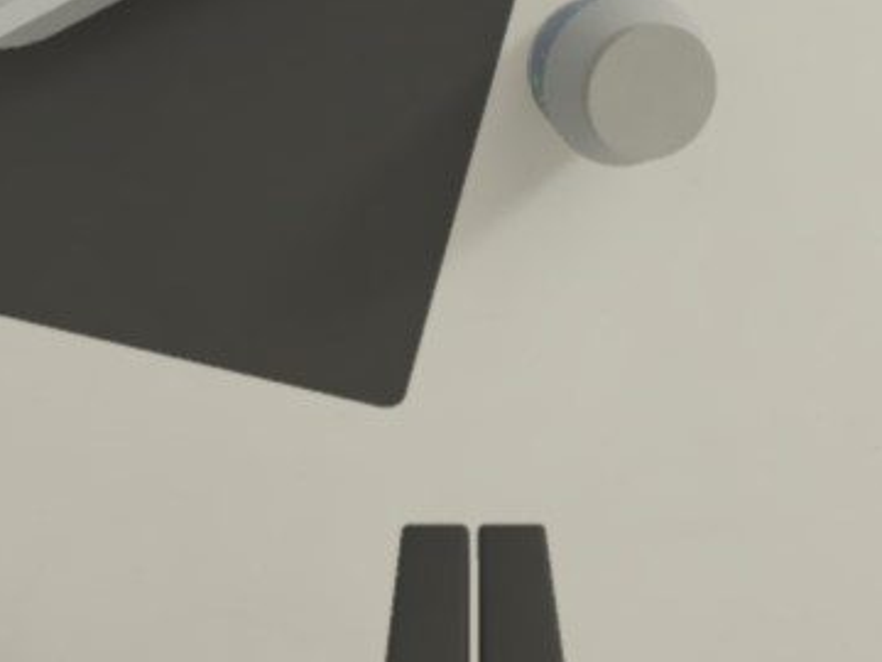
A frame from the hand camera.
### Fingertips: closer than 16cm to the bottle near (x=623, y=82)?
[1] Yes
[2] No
1

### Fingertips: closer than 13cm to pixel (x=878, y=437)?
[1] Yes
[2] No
2

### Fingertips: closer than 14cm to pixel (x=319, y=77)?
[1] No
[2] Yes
1

